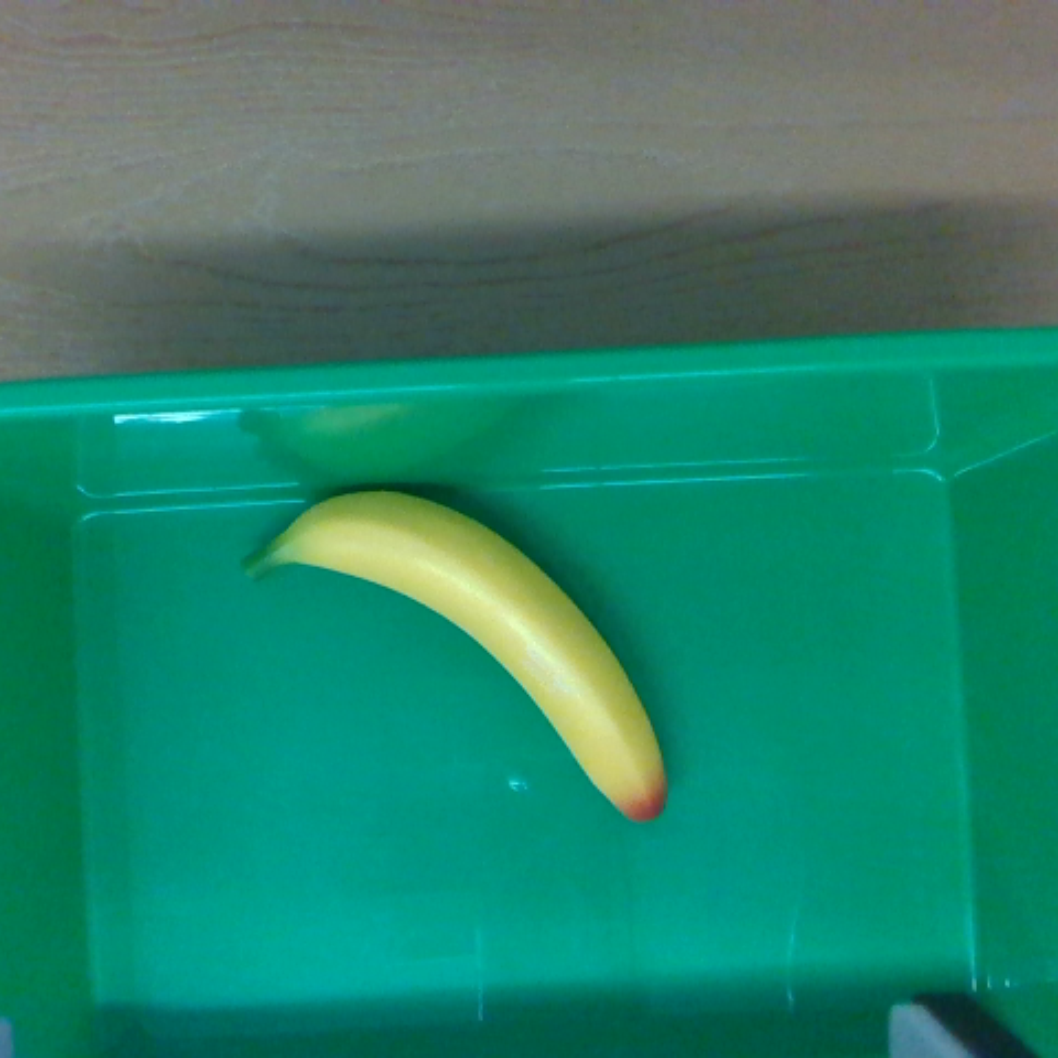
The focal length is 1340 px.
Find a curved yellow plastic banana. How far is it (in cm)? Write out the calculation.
Location: (411, 545)
Edges: (306, 510), (652, 734)
Apparent span = √((652 - 306)² + (734 - 510)²) = 412 px
True span ≈ 15.5 cm
Depth = focal length × true span / apparent span = 1340 × 15.5 / 412 = 50.4 cm
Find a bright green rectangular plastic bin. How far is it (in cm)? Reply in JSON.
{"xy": [179, 805], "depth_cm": 53.1}
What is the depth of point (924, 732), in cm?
52.4
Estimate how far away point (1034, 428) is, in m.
0.457
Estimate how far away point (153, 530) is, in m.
0.535
